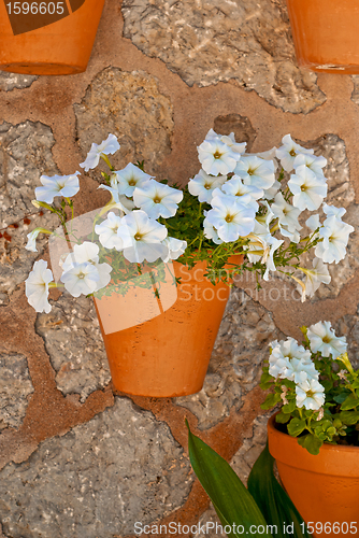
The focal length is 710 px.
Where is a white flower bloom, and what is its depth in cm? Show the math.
Location: (39, 286)
Endpoints: (38, 311), (39, 259)
Size in the image = sqrt((39 - 38)**2 + (311 - 259)**2) = 52 px
Real size ~ 6.0 cm
Distance from the camera = focal length * real size / size in the image = 710 * 6.0 / 52 = 81.9 cm
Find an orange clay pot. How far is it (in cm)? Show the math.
Location: (163, 334)
Endpoints: (114, 386), (239, 257)
Size in the image = sqrt((239 - 114)**2 + (386 - 257)**2) = 180 px
Real size ~ 22.8 cm
Distance from the camera = focal length * real size / size in the image = 710 * 22.8 / 180 = 89.9 cm
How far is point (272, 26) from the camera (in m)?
1.047
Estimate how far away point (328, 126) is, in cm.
106.8
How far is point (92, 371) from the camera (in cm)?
102.6
